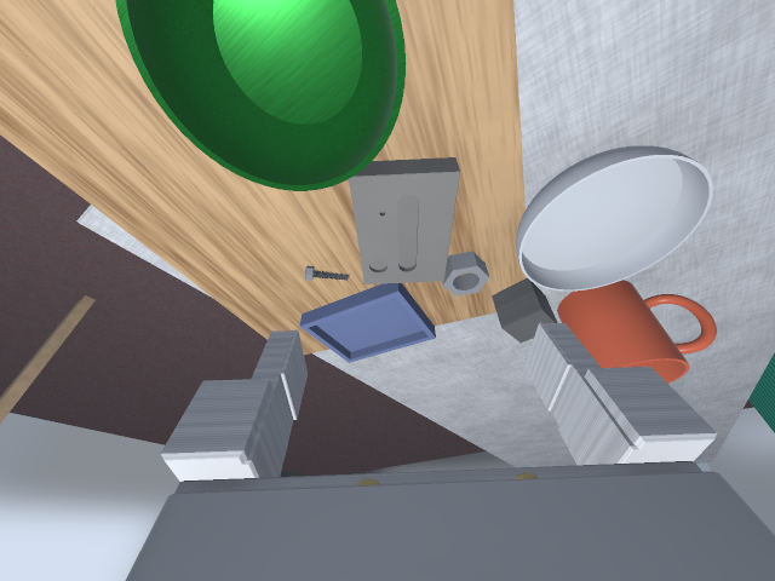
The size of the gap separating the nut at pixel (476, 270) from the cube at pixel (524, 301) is 4.0 cm.
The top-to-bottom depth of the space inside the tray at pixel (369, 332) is 1.1 cm.
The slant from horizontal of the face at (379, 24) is 62 degrees.
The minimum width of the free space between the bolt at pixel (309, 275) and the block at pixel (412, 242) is 1.6 cm.
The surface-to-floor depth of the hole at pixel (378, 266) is 0.4 cm.
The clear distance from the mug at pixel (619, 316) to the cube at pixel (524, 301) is 2.4 cm.
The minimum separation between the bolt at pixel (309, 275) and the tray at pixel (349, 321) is 2.8 cm.
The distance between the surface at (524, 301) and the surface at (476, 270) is 7.0 cm.
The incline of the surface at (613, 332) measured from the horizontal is 90 degrees.
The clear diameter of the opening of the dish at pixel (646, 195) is 13.0 cm.
